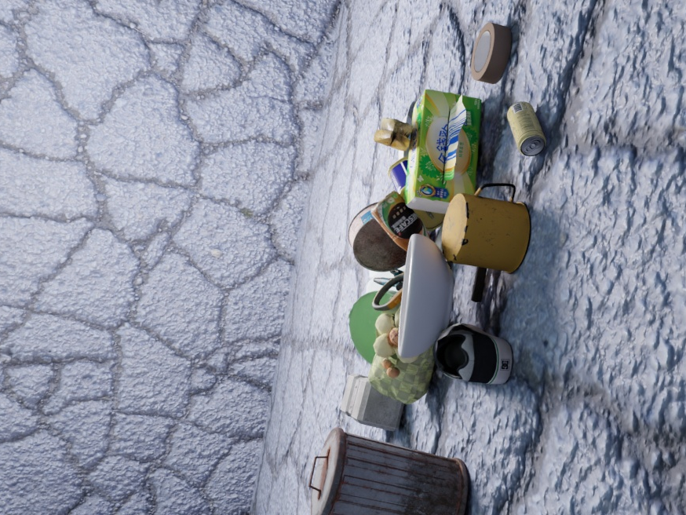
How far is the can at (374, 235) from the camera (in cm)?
131.4
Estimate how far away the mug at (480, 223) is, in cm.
98.8
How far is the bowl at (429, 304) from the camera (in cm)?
102.9
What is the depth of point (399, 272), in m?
1.39
